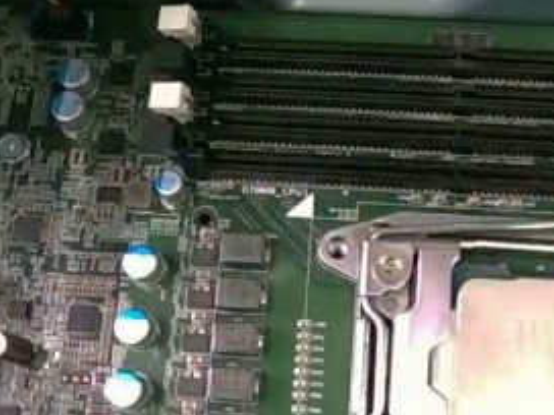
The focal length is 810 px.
Is distance camera to the green motherboard at pixel 21,363 smaller than 80 millimetres?
Options: No | Yes

No

Tell me the distance from the viewpoint to the surface at 522,104.
Options: 79 millimetres | 124 millimetres | 195 millimetres

195 millimetres

Work out how far the green motherboard at pixel 21,363 is from the surface at 363,232.
Options: 53 millimetres | 134 millimetres | 214 millimetres | 84 millimetres

84 millimetres

What's the depth of the surface at 371,236 in this frame?
Options: 187 millimetres | 95 millimetres

187 millimetres

How far back from the lens is the surface at 190,78?
Options: 764 millimetres | 194 millimetres | 98 millimetres | 385 millimetres

194 millimetres

